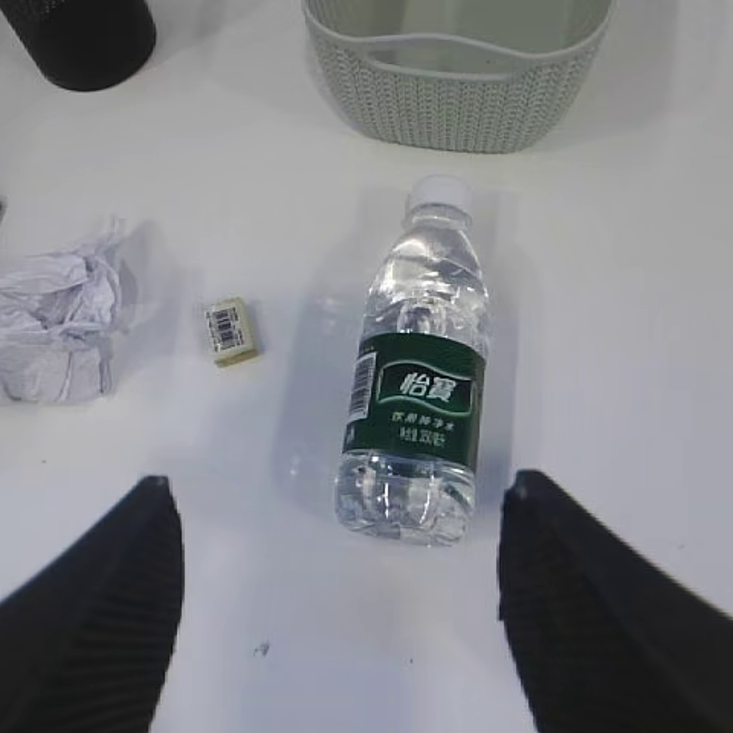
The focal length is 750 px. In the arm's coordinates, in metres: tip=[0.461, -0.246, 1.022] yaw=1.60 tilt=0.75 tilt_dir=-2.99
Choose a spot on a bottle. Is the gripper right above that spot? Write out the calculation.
Bottle: at (416, 382)
Going straight down, the gripper lands at: (388, 550)
Error right in the image ≈ 0.016 m
Error up in the image ≈ 0.067 m
Image right, in the arm's axes = (cos(yaw), sin(yaw)) = (cos(1.60), sin(1.60)) = (-0.029, 1.000)
Image up, in the arm's axes = (-sin(yaw), cos(yaw)) = (-1.000, -0.029)
Move = error right * image right + error up * image up = 0.016 * (-0.029, 1.000) + 0.067 * (-1.000, -0.029) = (-0.067, 0.014) m
Target = tip + move = (0.461, -0.246) + (-0.067, 0.014) = (0.394, -0.232) m
Distance to move = sqrt((-0.067)^2 + 0.014^2) = 0.068 m
Lined up (within 0.02 m)? 0.068 >= 0.02, so no
